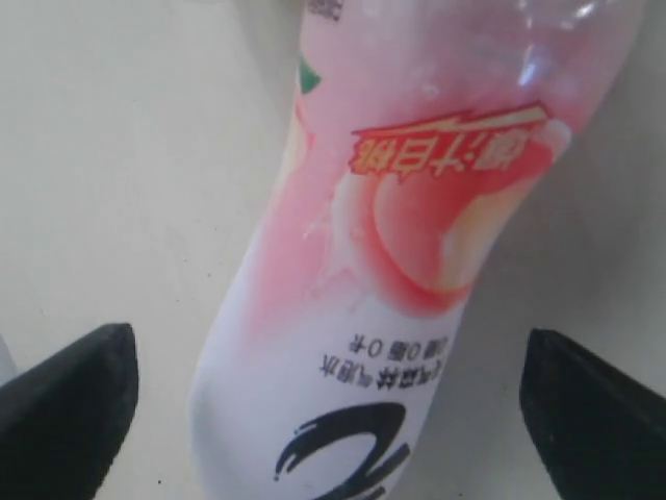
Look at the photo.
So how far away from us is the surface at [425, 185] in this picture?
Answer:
9.7 centimetres
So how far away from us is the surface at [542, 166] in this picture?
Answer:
10.0 centimetres
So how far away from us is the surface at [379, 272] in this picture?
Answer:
10.7 centimetres
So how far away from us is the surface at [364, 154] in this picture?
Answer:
9.8 centimetres
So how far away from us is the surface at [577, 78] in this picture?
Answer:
9.0 centimetres
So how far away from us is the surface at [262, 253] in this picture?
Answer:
12.3 centimetres
